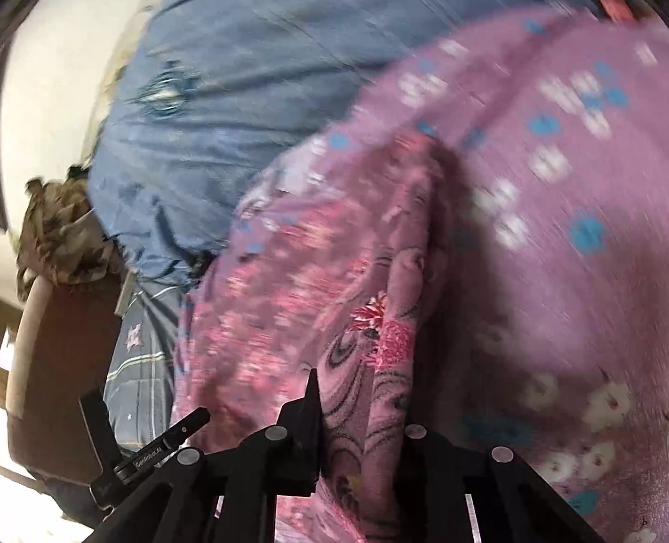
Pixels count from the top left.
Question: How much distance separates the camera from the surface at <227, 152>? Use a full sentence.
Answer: The z-distance from the camera to the surface at <227, 152> is 17.3 in.

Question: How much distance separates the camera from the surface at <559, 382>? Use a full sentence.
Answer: The z-distance from the camera to the surface at <559, 382> is 4.0 in.

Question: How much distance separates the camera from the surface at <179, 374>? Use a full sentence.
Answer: The z-distance from the camera to the surface at <179, 374> is 19.1 in.

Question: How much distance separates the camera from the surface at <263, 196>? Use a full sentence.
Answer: The z-distance from the camera to the surface at <263, 196> is 17.7 in.

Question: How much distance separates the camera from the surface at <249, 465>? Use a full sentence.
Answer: The z-distance from the camera to the surface at <249, 465> is 2.4 in.

